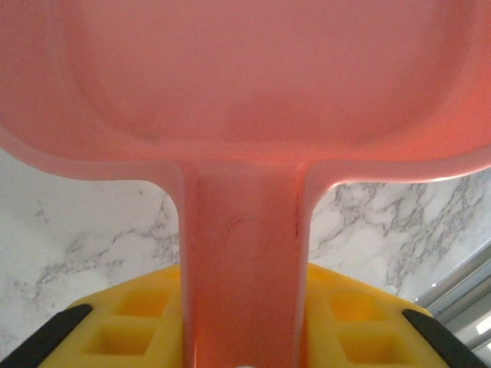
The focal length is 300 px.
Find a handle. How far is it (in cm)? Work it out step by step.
Pixel: (244, 216)
Edges: (182, 264), (306, 264)
Apparent size = 306 − 182 = 124 px
True size ≈ 2.6 cm
Depth = focal length × true size ÷ apparent size = 300 × 2.6 ÷ 124 = 6.3 cm
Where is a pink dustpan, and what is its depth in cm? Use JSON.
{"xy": [248, 105], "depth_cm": 10.7}
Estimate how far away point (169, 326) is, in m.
0.060
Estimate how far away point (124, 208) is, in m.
0.166
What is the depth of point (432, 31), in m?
0.100
